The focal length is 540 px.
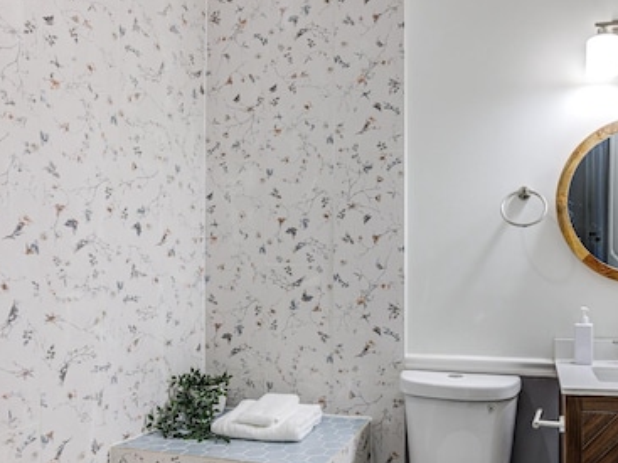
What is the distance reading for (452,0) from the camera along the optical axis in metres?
2.24

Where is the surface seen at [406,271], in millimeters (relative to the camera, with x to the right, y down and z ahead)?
(412, 170, 2226)

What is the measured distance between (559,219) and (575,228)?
7 cm

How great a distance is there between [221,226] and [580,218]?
153 cm

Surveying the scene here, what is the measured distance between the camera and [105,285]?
1995 millimetres

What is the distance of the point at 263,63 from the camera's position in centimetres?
249

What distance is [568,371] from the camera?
175 centimetres

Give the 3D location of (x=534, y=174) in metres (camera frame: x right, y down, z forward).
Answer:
(0.90, -0.23, 2.08)

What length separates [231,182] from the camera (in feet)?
8.25

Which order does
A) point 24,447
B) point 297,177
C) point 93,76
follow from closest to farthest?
point 24,447 → point 93,76 → point 297,177

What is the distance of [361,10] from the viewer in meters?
2.35

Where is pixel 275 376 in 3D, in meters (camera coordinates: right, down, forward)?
(-0.14, 0.64, 2.38)

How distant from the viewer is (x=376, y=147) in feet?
7.49

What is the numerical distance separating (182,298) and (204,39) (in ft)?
3.82

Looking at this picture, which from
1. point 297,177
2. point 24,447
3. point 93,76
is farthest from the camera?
point 297,177

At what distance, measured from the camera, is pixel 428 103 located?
2.24 meters

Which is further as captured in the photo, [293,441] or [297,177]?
[297,177]

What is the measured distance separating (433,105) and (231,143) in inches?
35.8

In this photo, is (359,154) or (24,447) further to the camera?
(359,154)

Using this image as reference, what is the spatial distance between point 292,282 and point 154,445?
82 centimetres

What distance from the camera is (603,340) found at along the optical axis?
6.31 ft

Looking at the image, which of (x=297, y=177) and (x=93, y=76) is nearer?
(x=93, y=76)

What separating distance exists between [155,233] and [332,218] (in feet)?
2.30
